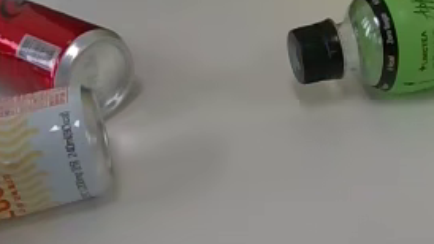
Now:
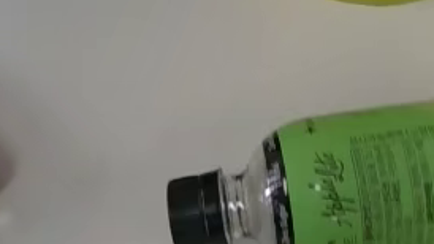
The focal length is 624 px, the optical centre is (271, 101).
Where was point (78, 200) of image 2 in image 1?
[203, 94]
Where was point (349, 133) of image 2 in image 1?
out of view
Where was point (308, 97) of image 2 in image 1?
hidden
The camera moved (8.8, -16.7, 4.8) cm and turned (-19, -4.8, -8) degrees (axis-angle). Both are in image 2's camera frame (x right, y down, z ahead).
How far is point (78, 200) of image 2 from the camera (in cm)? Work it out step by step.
In image 1: (203, 94)
Lens distortion: small
Without the rotation = (203, 94) rotated by (19, 4.8, 8) degrees = (270, -127)
Shift in y = -127 − 200 = -327 px
Pixels from centre = -127 − 101 = -228 px
Depth = (focal length × move down − pixels from centre × move ahead) ÷ shift = (624 × (-16.7) − (-228) × 4.8) ÷ (-327) = (-10420.8 − (-1094.4)) ÷ (-327) = -9326.4 ÷ (-327) = 28.5 cm
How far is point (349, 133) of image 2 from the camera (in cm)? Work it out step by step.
In image 1: out of view, so can't triangulate
Estimated depth ≈ 22.6 cm
